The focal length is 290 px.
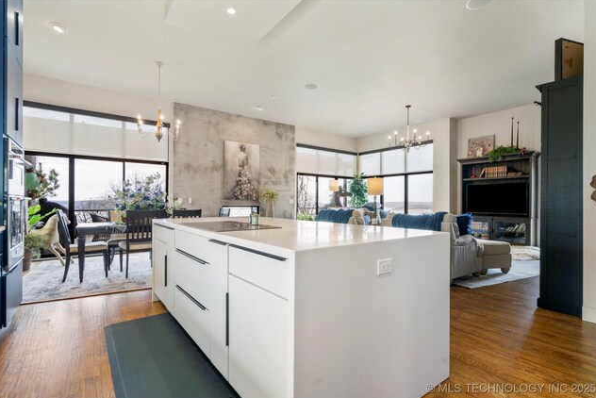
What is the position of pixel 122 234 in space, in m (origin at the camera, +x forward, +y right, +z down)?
(4.48, -2.74, 0.55)

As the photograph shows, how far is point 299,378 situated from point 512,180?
7.26m

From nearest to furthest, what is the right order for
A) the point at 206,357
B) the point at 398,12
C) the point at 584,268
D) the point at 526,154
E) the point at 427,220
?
the point at 206,357
the point at 584,268
the point at 398,12
the point at 427,220
the point at 526,154

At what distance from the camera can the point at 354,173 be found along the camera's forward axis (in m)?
9.68

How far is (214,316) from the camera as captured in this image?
66.6 inches

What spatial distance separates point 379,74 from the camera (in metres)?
4.71

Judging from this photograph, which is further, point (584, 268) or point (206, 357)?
point (584, 268)

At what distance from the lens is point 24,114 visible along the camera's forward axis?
491 centimetres

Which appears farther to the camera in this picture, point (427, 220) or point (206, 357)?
point (427, 220)

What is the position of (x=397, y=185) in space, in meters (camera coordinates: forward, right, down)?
(8.70, 3.00, -0.41)

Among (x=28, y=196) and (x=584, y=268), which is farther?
(x=28, y=196)

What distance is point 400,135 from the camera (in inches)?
338

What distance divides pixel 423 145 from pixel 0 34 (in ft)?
26.7

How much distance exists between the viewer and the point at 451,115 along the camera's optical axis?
7078 mm

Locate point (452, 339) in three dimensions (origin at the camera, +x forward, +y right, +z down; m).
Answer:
(2.25, 1.20, 1.10)

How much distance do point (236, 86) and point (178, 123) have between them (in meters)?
1.30

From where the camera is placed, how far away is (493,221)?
665cm

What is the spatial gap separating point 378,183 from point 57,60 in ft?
20.4

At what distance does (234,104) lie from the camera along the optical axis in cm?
634

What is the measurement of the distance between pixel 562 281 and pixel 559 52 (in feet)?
7.46

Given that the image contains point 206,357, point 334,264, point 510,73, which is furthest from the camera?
point 510,73

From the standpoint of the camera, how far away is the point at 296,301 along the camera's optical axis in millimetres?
1063

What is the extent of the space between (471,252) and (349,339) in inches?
136
